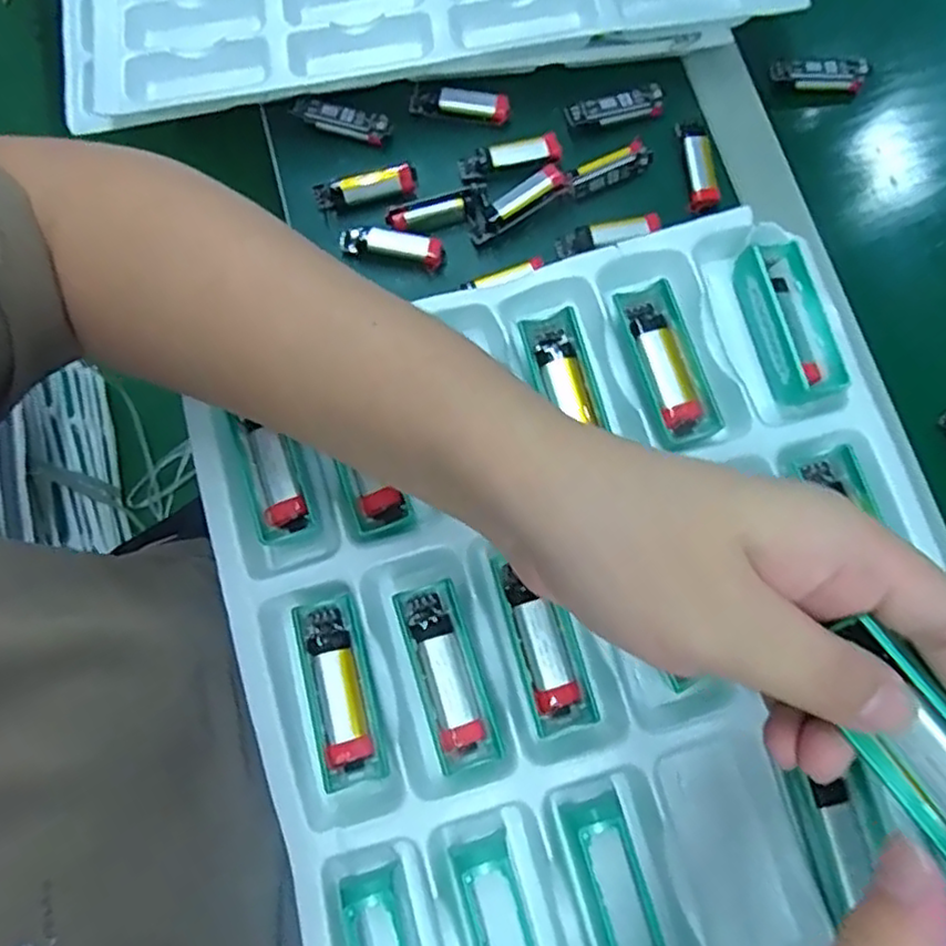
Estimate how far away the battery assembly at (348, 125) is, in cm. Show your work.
Opposite edges: (291, 109), (391, 133)
Real span ≈ 7.0 cm
Span in pixels = √((391 − 291)² + (133 − 109)²) = 103 px
Focal length ≈ 710 px
Distance from the camera = focal length × real span ÷ span in pixels = 710 × 7.0 ÷ 103 = 48.3 cm
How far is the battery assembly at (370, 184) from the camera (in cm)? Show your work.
Opposite edges: (316, 201), (416, 178)
Real span ≈ 6.8 cm
Span in pixels = √((416 − 316)² + (201 − 178)²) = 103 px
Distance from the camera = focal length × real span ÷ span in pixels = 710 × 6.8 ÷ 103 = 46.9 cm
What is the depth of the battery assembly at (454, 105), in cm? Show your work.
Opposite edges: (410, 98), (510, 110)
Real span ≈ 6.9 cm
Span in pixels = √((510 − 410)² + (110 − 98)²) = 101 px
Distance from the camera = focal length × real span ÷ span in pixels = 710 × 6.9 ÷ 101 = 48.5 cm
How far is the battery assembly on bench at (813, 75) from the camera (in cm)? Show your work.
Opposite edges: (769, 75), (868, 75)
Real span ≈ 6.9 cm
Span in pixels = 868 − 769 = 99 px
Distance from the camera = focal length × real span ÷ span in pixels = 710 × 6.9 ÷ 99 = 49.5 cm
